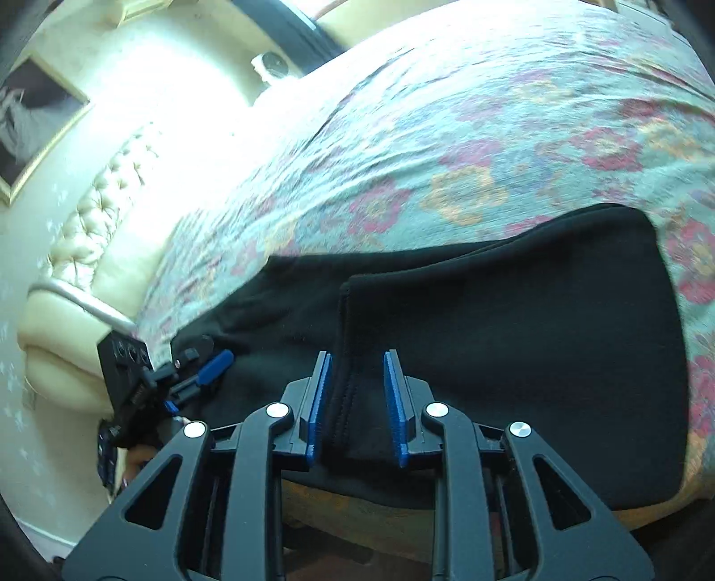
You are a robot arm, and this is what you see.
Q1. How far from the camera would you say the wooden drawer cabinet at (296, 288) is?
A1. wooden drawer cabinet not found

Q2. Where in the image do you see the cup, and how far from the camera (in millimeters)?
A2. not visible

